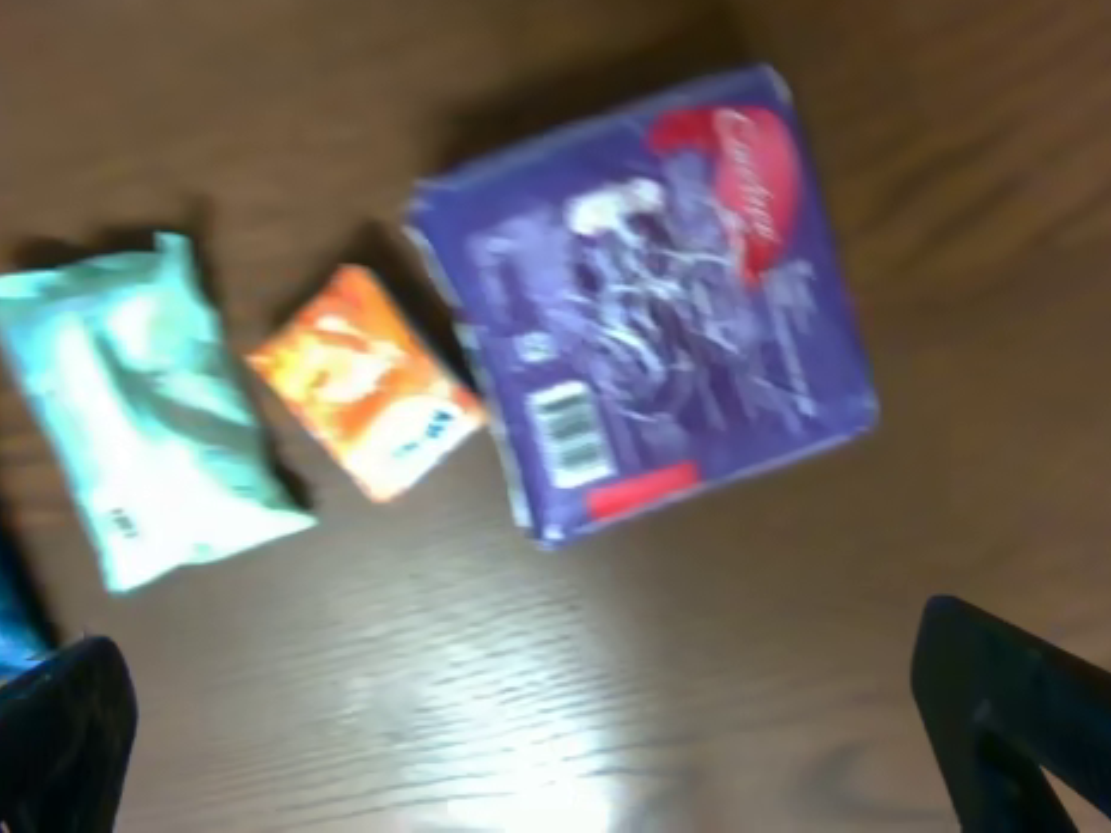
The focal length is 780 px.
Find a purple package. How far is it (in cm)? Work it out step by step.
Position in the image: (650, 295)
Edges: (584, 121), (710, 488)
Size in the image = sqrt((710 - 584)**2 + (488 - 121)**2) = 388 px
Physical size ~ 12.4 cm
Distance = focal length * physical size / size in the image = 780 * 12.4 / 388 = 24.9 cm
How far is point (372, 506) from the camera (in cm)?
31.3
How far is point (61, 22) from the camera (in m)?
0.287
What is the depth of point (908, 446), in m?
0.309
